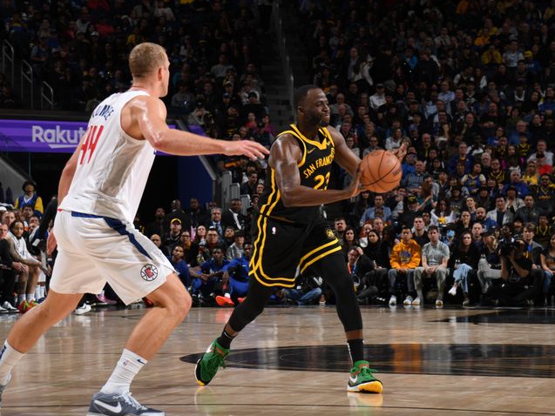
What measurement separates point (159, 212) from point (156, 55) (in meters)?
13.3

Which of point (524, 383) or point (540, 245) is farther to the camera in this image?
point (540, 245)

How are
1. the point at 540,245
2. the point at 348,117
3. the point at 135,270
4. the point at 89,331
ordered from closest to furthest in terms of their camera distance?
the point at 135,270
the point at 89,331
the point at 540,245
the point at 348,117

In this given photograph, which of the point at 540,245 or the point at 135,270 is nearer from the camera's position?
the point at 135,270

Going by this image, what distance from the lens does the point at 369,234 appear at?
55.0 feet

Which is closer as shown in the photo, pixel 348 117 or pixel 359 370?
pixel 359 370

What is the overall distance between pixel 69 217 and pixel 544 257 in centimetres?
1154

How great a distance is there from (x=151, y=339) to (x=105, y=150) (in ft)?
3.41

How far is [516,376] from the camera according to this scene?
662cm

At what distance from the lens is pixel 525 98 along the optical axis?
1967 centimetres

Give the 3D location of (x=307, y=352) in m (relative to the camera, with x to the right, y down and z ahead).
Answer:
(0.26, 1.25, 8.41)

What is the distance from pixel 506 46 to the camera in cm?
2110

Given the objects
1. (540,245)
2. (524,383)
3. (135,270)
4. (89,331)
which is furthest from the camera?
(540,245)

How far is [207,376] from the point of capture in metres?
6.43

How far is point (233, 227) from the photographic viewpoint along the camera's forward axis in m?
17.6

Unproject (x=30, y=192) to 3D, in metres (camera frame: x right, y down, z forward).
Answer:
(-4.36, -0.27, 17.34)

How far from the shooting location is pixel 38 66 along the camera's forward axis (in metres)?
21.6

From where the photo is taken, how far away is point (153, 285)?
16.9 ft

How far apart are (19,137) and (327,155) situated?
13920mm

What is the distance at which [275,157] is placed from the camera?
6306 mm

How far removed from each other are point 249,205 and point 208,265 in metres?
1.99

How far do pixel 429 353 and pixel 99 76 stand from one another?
48.5 feet

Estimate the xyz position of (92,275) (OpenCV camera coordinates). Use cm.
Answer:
(-101, 37, 535)
